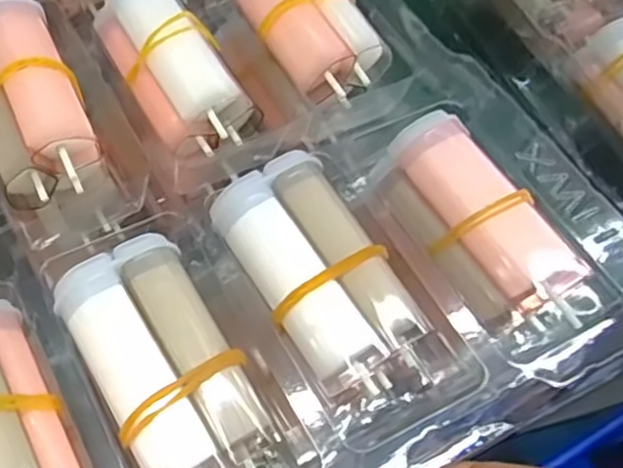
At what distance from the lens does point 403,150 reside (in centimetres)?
22.2

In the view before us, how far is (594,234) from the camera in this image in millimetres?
225

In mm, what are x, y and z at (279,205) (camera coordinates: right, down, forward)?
(-10, -8, 195)

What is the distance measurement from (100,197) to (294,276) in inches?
3.32

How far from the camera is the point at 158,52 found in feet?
0.717

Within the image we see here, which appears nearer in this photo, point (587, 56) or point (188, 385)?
point (188, 385)

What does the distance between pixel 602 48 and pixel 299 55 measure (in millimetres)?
159

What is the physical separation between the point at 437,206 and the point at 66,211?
12.3 cm

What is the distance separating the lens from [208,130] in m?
0.221

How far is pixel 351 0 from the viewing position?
0.805 ft

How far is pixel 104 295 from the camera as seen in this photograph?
0.169 m

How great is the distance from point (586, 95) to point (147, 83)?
0.688 feet

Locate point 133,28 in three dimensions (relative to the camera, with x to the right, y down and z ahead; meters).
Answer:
(-0.062, -0.071, 0.224)

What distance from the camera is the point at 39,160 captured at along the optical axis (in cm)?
18.9

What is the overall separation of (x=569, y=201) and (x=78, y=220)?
0.160 m

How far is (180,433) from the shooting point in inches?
6.34

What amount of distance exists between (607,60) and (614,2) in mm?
66

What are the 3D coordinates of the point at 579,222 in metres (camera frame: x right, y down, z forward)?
(0.079, -0.004, 0.227)

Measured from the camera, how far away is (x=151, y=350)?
16.8 centimetres
